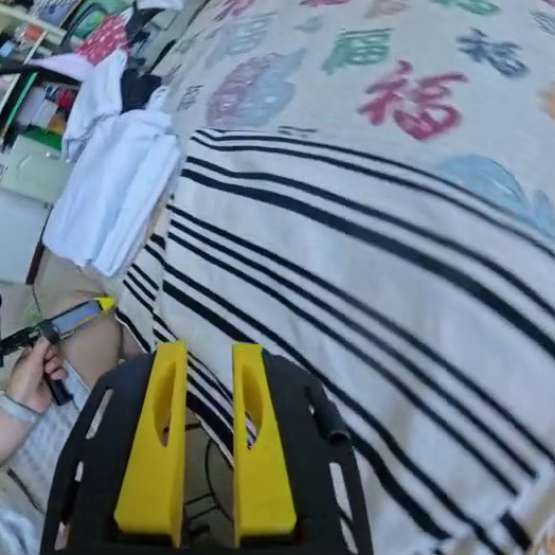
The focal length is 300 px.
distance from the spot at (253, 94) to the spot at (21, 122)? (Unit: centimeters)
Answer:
approx. 224.1 centimeters
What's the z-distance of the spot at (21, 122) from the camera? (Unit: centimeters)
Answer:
approx. 152.2 centimeters
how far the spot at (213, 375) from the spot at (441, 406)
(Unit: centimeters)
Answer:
approx. 21.9 centimeters
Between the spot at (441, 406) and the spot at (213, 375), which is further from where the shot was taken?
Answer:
the spot at (213, 375)
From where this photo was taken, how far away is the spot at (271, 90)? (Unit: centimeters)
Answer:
approx. 40.2 centimeters
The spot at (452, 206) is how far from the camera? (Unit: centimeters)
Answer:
approx. 22.8 centimeters
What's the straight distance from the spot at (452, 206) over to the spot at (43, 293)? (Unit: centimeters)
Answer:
approx. 286.7 centimeters
